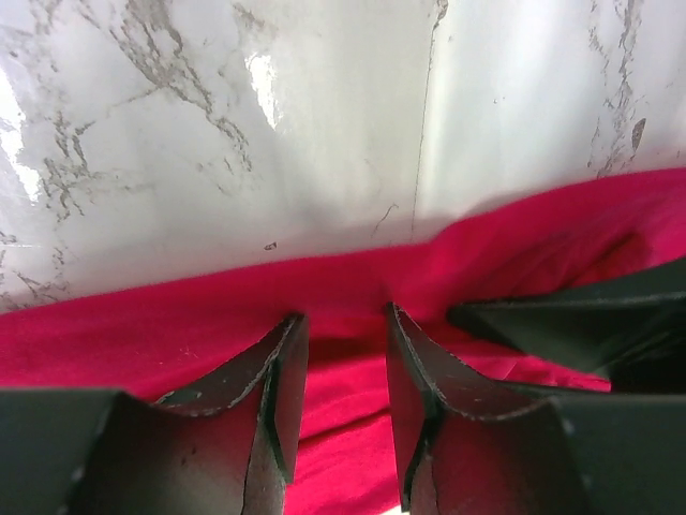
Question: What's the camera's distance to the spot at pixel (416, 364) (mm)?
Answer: 89 millimeters

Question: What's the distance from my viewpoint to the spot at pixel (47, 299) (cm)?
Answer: 11.1 centimeters

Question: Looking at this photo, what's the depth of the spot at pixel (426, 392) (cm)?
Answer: 7.3 centimeters

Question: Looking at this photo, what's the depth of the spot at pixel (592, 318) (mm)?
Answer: 156 millimeters

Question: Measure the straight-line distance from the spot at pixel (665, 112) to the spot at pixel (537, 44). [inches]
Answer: 3.6 inches

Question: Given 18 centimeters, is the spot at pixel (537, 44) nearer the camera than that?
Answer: yes

